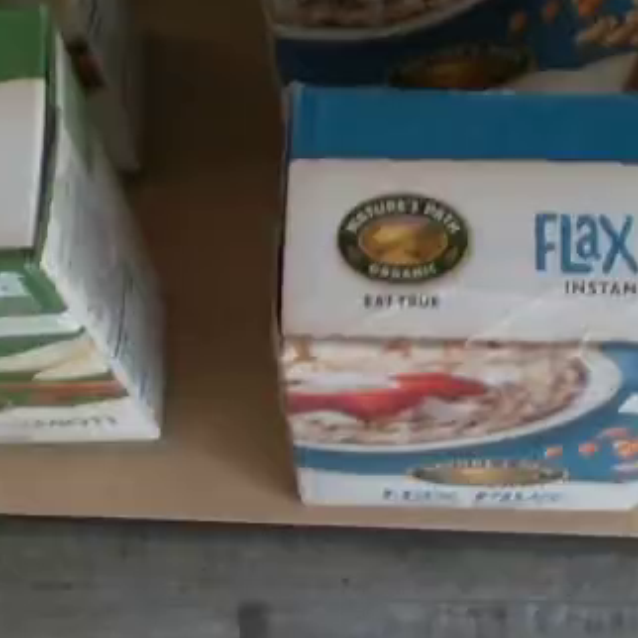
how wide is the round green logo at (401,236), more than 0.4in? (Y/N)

Y

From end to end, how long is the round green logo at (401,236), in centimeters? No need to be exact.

3

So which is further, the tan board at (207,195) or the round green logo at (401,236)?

tan board

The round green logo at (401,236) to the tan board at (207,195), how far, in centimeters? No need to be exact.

23

